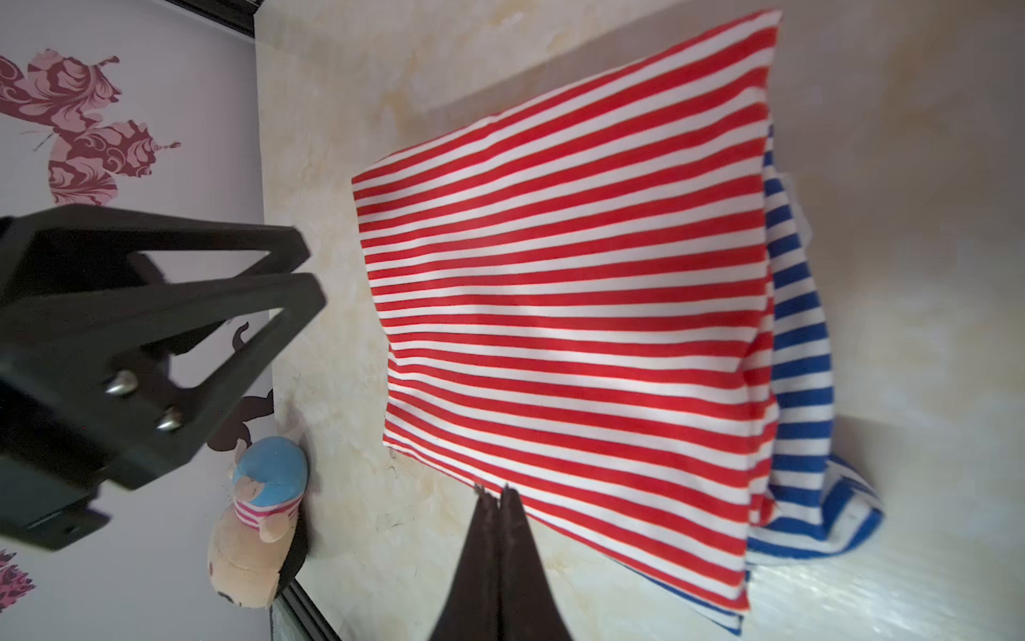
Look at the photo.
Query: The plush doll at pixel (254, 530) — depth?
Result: 39.6 centimeters
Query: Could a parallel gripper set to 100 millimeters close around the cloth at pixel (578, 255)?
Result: No
